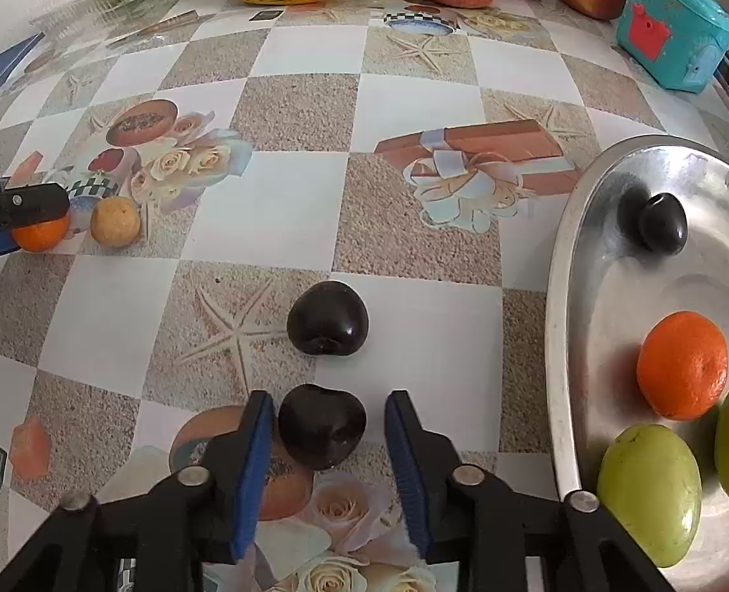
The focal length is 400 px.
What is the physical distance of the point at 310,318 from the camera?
0.403 feet

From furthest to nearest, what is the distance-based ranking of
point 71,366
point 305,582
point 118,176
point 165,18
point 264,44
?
point 165,18
point 264,44
point 118,176
point 71,366
point 305,582

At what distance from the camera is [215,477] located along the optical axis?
73 mm

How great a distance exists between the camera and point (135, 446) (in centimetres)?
12.3

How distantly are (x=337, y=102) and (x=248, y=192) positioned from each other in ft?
0.227

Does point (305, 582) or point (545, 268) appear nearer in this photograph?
point (305, 582)

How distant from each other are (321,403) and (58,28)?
52.2 cm

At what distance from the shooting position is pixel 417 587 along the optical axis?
10.3 cm

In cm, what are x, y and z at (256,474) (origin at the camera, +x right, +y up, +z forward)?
(-2.5, -4.3, 8.5)

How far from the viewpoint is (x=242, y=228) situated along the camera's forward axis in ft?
0.525

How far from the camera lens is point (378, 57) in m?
0.203

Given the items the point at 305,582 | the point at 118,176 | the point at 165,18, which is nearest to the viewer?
the point at 305,582

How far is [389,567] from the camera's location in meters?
0.107

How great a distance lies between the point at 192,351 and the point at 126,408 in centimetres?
3.7

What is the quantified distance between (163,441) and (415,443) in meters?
0.093

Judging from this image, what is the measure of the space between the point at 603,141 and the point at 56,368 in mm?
298

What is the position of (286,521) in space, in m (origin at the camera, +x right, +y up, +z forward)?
(-0.024, -0.075, 0.114)

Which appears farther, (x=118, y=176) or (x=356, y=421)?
(x=118, y=176)

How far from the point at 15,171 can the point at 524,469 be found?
0.351m

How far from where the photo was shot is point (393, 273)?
5.89 inches

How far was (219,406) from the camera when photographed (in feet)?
0.428

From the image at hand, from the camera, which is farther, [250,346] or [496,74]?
[496,74]

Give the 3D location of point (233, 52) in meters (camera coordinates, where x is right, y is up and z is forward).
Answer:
(-0.083, 0.163, 0.216)
